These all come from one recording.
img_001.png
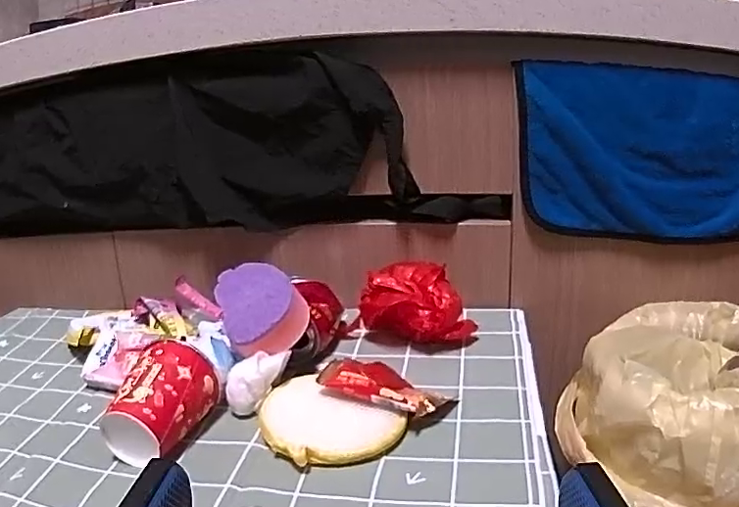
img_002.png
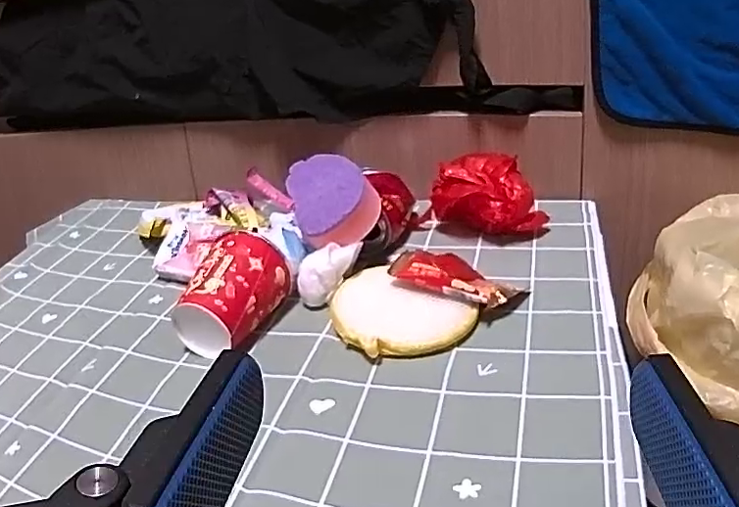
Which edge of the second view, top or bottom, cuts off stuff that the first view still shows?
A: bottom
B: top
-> B
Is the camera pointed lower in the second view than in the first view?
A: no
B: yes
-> B
